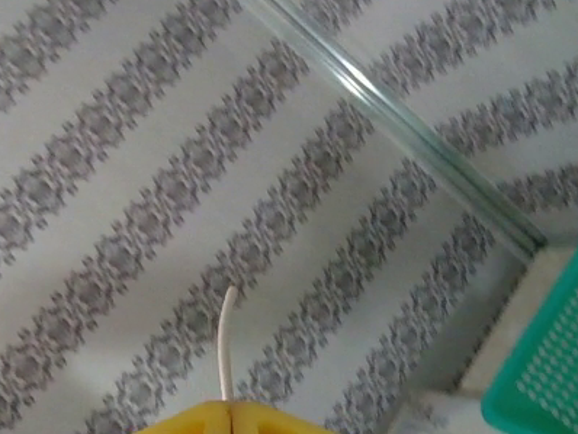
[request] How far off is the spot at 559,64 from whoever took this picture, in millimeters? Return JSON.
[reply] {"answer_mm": 662}
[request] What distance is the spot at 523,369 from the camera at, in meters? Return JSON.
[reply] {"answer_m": 0.598}
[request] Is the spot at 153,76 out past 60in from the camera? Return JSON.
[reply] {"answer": false}
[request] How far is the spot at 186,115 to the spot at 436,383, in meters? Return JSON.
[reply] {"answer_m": 0.537}
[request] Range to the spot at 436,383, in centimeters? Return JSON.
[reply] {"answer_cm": 87.2}
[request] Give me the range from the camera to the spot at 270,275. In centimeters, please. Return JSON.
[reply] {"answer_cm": 80.9}
